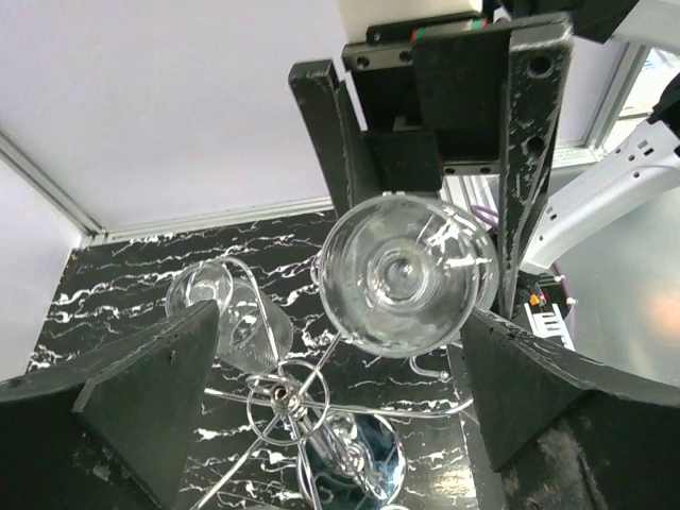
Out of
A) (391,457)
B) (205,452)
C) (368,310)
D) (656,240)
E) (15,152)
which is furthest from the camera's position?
(15,152)

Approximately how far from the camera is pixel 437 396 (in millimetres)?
571

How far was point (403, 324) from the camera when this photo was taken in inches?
5.58

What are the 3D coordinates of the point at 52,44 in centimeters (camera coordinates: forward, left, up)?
(58.1, 40.9, 30.4)

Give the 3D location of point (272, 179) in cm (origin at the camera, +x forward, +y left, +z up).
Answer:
(82.3, 13.7, 15.8)

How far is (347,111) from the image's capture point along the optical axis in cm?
19.8

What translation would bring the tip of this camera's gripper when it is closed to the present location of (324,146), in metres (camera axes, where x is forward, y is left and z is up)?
(0.055, 0.006, 0.075)

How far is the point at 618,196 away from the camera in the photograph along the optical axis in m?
0.414

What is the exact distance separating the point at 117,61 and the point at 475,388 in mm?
692

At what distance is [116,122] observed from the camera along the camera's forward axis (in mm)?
693

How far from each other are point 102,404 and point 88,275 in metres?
0.846

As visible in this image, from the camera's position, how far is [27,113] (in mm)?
665

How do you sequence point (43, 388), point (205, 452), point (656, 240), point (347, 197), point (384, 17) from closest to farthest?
1. point (43, 388)
2. point (384, 17)
3. point (347, 197)
4. point (205, 452)
5. point (656, 240)

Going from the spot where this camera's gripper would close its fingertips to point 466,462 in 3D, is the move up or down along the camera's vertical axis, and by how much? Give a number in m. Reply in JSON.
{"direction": "down", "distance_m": 0.240}

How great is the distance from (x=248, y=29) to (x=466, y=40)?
51.5 cm

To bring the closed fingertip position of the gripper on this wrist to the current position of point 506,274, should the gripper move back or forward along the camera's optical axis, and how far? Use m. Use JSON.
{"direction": "forward", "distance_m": 0.041}

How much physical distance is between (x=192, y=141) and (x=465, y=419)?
632mm

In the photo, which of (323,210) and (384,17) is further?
(323,210)

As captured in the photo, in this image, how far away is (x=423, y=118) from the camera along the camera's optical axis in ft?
0.669

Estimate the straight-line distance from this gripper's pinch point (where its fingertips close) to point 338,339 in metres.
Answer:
0.494

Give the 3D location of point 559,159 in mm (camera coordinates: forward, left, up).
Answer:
(755, -400, 182)

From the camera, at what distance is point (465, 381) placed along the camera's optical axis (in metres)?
0.588

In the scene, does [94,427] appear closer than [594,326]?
Yes

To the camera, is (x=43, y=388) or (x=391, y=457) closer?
(x=43, y=388)

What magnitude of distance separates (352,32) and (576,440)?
0.599ft

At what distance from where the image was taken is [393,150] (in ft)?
0.742

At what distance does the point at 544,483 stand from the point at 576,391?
26mm
